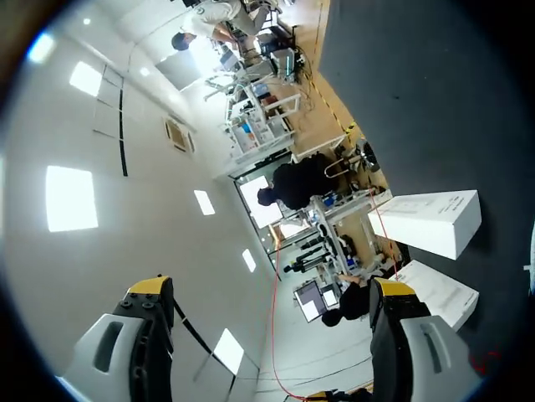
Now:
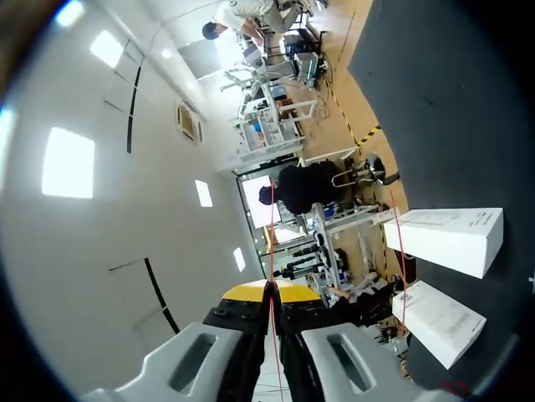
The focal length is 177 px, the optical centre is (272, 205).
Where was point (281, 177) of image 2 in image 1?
[275, 178]
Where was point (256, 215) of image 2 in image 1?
[258, 216]
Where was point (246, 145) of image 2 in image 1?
[238, 148]
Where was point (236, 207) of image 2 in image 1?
[238, 210]
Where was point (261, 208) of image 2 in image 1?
[261, 210]
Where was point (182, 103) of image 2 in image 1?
[169, 117]
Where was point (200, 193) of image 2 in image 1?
[200, 203]
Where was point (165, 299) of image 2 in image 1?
[183, 310]
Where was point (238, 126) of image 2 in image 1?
[227, 130]
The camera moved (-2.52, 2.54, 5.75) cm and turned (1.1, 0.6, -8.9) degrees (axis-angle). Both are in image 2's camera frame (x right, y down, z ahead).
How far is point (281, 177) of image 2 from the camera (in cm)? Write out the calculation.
In image 1: (275, 178)
Lens distortion: small
Without the rotation = (275, 178) rotated by (-1.1, -0.6, 8.9) degrees = (277, 182)
Disparity in y = 182 − 177 = 5 px, too small to triangulate
Depth ≈ 157.1 cm
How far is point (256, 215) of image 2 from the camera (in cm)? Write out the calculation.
In image 1: (258, 216)
Lens distortion: small
Without the rotation = (258, 216) rotated by (-1.1, -0.6, 8.9) degrees = (254, 217)
Disparity in x = 254 − 256 = -2 px, too small to triangulate
Depth ≈ 220.3 cm
